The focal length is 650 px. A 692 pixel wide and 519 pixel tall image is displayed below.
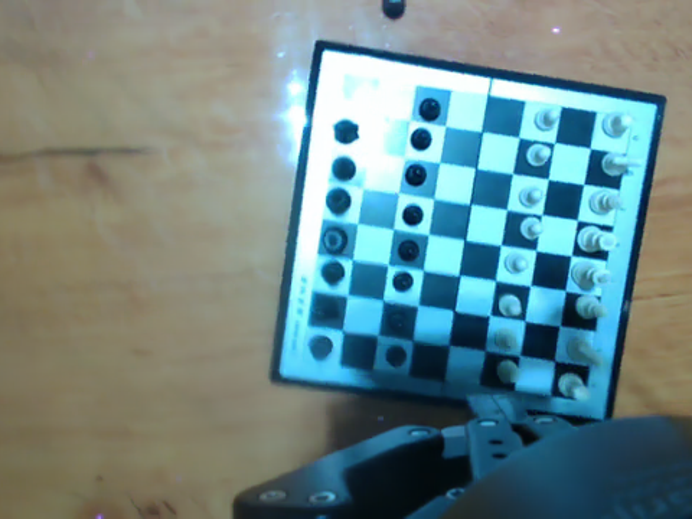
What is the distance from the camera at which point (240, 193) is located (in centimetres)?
42.2

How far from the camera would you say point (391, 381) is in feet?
1.355

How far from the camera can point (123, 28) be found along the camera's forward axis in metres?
0.417

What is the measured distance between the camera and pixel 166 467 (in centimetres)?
43.5

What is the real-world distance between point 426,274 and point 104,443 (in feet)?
0.775

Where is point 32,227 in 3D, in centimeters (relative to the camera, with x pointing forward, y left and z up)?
(42.7, 19.8, 2.1)

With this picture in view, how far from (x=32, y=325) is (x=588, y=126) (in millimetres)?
374

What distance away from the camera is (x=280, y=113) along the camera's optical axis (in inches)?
16.46

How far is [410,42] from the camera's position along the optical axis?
0.413m

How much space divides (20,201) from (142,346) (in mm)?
119

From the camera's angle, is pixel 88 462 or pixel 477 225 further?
pixel 88 462

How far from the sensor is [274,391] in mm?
430

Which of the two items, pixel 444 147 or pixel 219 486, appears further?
pixel 219 486

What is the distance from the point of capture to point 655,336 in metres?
0.423

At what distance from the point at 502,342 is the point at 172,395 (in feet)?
0.710

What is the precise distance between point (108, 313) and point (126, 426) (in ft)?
0.244

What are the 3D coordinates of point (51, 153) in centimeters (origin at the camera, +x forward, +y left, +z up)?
(42.3, 18.5, 6.7)

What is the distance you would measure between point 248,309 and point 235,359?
0.034m

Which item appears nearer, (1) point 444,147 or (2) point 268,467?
(1) point 444,147

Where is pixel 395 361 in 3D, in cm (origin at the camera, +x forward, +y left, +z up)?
(41.2, -3.2, -6.5)

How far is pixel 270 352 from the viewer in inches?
16.86
